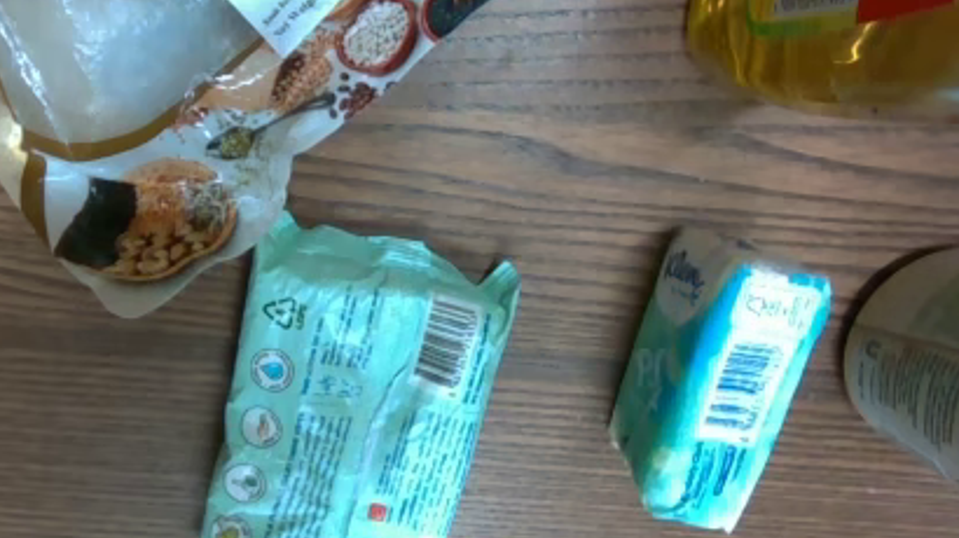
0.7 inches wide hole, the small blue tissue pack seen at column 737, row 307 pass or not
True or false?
False
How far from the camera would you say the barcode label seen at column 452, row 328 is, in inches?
8.6
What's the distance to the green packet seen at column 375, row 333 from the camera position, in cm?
21.7
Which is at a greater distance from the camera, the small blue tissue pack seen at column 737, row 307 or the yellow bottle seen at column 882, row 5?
small blue tissue pack
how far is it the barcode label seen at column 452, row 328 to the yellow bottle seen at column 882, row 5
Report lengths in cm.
12.3
